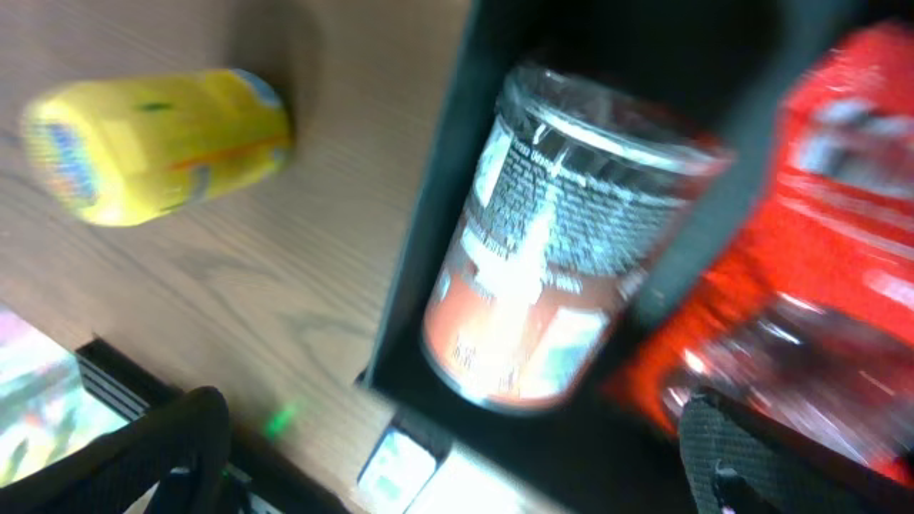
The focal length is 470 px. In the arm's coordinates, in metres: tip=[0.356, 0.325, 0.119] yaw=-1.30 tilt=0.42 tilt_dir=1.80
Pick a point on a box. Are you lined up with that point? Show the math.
Box: pixel (706, 56)
Going straight down, the gripper lands at: (525, 306)
Error right in the picture ≈ 0.038 m
Error up in the picture ≈ 0.069 m
Picture right, in the arm's axes = (cos(yaw), sin(yaw)) = (cos(-1.30), sin(-1.30)) = (0.267, -0.964)
Picture up, in the arm's axes = (-sin(yaw), cos(yaw)) = (0.964, 0.267)
Move = error right × picture right + error up × picture up = 0.038 × (0.267, -0.964) + 0.069 × (0.964, 0.267) = (0.077, -0.018) m
New position = tip + move = (0.356, 0.325) + (0.077, -0.018) = (0.433, 0.307) m
Length of the move = √(0.077² + (-0.018)²) = 0.079 m
Lined up (within 0.02 m)? 0.079 ≥ 0.02, so no
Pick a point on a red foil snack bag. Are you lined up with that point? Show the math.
Red foil snack bag: pixel (820, 252)
Going straight down, the gripper lands at: (525, 306)
Error right in the picture ≈ 0.074 m
Error up in the picture ≈ 0.020 m
Picture right, in the arm's axes = (cos(yaw), sin(yaw)) = (cos(-1.30), sin(-1.30)) = (0.267, -0.964)
Picture up, in the arm's axes = (-sin(yaw), cos(yaw)) = (0.964, 0.267)
Move = error right × picture right + error up × picture up = 0.074 × (0.267, -0.964) + 0.020 × (0.964, 0.267) = (0.039, -0.066) m
New position = tip + move = (0.356, 0.325) + (0.039, -0.066) = (0.395, 0.259) m
Length of the move = √(0.039² + (-0.066)²) = 0.077 m
Lined up (within 0.02 m)? 0.077 ≥ 0.02, so no
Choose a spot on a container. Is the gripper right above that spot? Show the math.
Container: pixel (147, 143)
Going straight down, the gripper lands at: (525, 306)
Error right in the picture ≈ -0.146 m
Error up in the picture ≈ 0.039 m
Picture right, in the arm's axes = (cos(yaw), sin(yaw)) = (cos(-1.30), sin(-1.30)) = (0.267, -0.964)
Picture up, in the arm's axes = (-sin(yaw), cos(yaw)) = (0.964, 0.267)
Move = error right × picture right + error up × picture up = -0.146 × (0.267, -0.964) + 0.039 × (0.964, 0.267) = (-0.001, 0.151) m
New position = tip + move = (0.356, 0.325) + (-0.001, 0.151) = (0.355, 0.476) m
Length of the move = √((-0.001)² + 0.151²) = 0.151 m
Lined up (within 0.02 m)? 0.151 ≥ 0.02, so no
